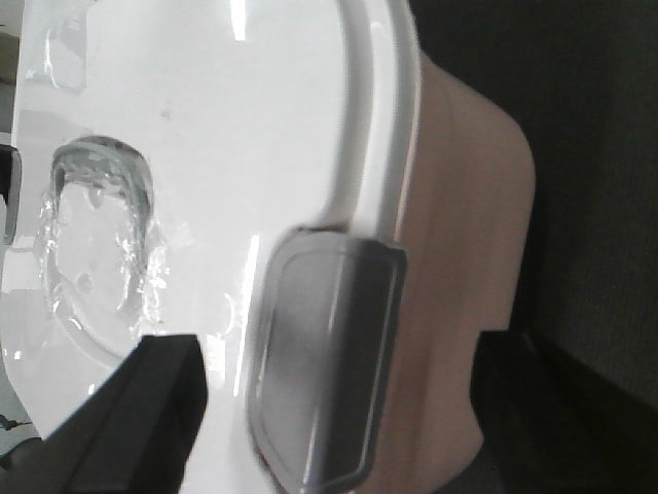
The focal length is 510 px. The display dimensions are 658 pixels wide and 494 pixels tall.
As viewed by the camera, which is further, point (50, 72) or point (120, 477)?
point (50, 72)

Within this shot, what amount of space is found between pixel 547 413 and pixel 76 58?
0.262 meters

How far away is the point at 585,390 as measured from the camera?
0.293 ft

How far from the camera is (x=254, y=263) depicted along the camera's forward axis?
0.141 meters

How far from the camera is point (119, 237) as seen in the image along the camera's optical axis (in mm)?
211

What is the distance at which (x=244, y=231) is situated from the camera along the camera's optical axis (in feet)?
0.478

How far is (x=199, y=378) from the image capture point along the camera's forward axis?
10.0 centimetres

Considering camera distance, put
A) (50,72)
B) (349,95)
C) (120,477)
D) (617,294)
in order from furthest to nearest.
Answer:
(50,72), (617,294), (349,95), (120,477)

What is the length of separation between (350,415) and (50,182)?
0.224 meters

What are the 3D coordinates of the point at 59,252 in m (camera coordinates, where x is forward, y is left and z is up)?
(0.263, 0.138, -0.012)

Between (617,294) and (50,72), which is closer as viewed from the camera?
(617,294)

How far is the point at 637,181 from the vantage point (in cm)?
20.9

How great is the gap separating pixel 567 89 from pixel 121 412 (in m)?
0.226

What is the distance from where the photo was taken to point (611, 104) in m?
0.218

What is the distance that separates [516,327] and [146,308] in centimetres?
16.0

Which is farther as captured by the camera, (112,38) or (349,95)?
(112,38)

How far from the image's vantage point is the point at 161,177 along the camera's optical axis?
0.184 m

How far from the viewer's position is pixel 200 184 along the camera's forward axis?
16.4cm

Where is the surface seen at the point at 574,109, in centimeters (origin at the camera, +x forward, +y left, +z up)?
(22.9, -11.0, 5.3)

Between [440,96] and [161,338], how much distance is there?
0.340ft

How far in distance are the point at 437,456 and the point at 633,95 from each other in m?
0.165

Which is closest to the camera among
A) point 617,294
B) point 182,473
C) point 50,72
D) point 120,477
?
point 120,477

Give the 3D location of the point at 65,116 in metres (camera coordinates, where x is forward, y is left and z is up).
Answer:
(0.266, 0.136, 0.058)
